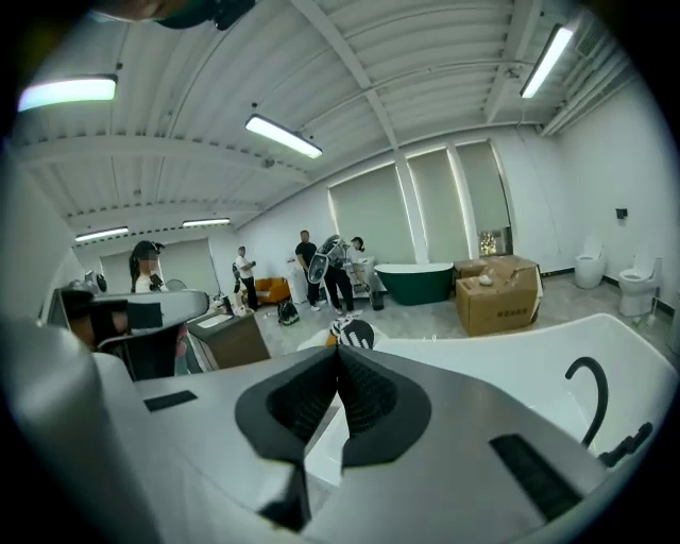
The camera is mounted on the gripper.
depth separation point (206, 173) to point (199, 220) - 0.92 m
point (407, 335) depth - 1.64 m
point (288, 251) depth value - 4.01 m
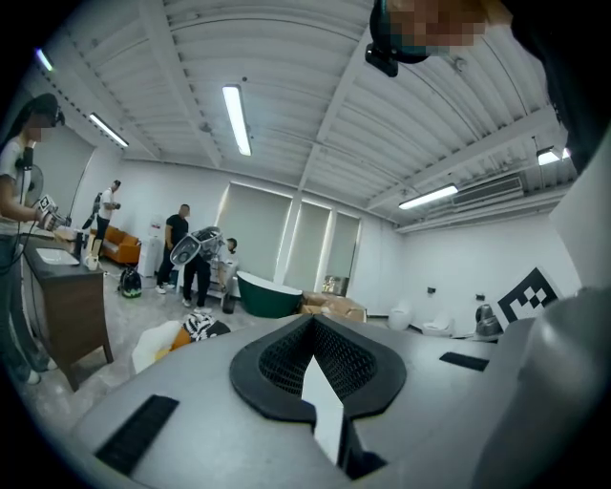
depth separation point (252, 286) to point (230, 207) - 0.71 m
point (206, 166) depth - 2.53 m
point (244, 252) depth value - 2.83 m
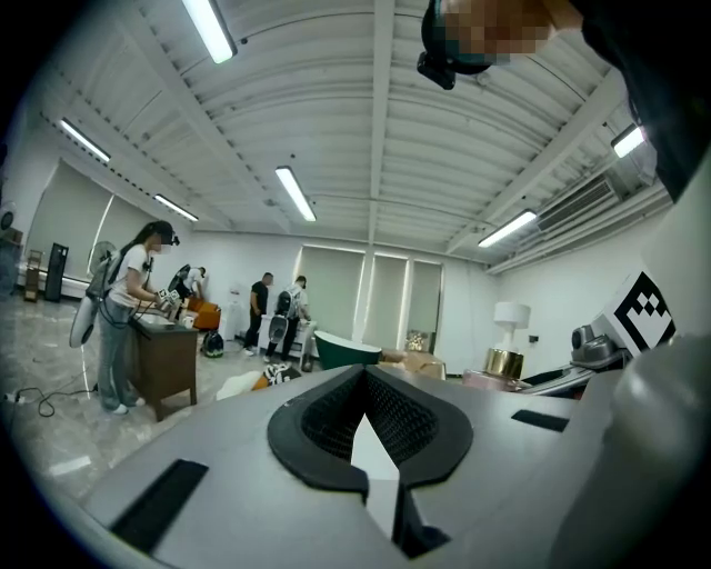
depth separation point (291, 157) to point (250, 270) - 1.89 m
point (240, 380) depth - 1.22 m
point (400, 297) depth value - 3.45 m
